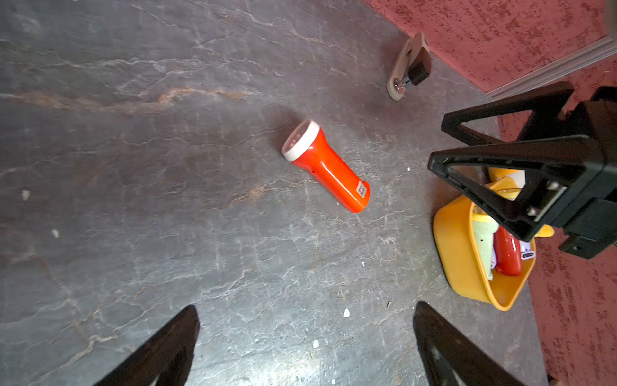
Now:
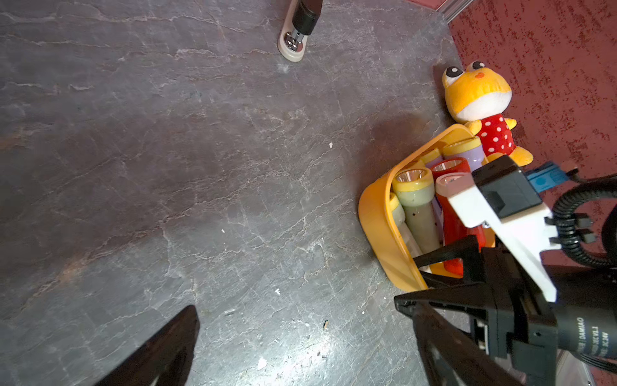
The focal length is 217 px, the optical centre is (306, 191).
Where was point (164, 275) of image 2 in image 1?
[302, 219]
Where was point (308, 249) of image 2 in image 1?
[385, 241]
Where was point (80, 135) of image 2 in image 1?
[273, 104]
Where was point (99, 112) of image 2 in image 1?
[284, 93]
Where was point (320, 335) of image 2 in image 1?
[384, 311]
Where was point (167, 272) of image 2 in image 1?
[303, 218]
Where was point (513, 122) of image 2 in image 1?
hidden
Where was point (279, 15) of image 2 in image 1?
[390, 64]
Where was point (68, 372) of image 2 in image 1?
[242, 261]
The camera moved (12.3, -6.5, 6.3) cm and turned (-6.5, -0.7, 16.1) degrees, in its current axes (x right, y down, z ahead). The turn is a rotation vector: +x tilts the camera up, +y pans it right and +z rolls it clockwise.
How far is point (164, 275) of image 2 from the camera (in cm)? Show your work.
In image 1: (302, 219)
Lens distortion: small
With the camera's turn undone = (302, 219) rotated by (6.5, 0.7, -16.1) degrees = (309, 194)
Parallax in x = 309 − 164 = 145 px
Pixels from centre = 309 − 306 = 3 px
Depth = (focal length × move right − pixels from centre × move ahead) / parallax = (217 × 12.3 − 3 × 6.3) / 145 = (2669.1 − 18.9) / 145 = 2650.2 / 145 = 18.3 cm
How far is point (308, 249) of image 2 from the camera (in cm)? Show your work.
In image 1: (385, 241)
Lens distortion: small
With the camera's turn undone = (385, 241) rotated by (6.5, 0.7, -16.1) degrees = (394, 192)
Parallax in x = 394 − 308 = 86 px
Pixels from centre = 394 − 306 = 88 px
Depth = (focal length × move right − pixels from centre × move ahead) / parallax = (217 × 12.3 − 88 × 6.3) / 86 = (2669.1 − 554.4) / 86 = 2114.7 / 86 = 24.6 cm
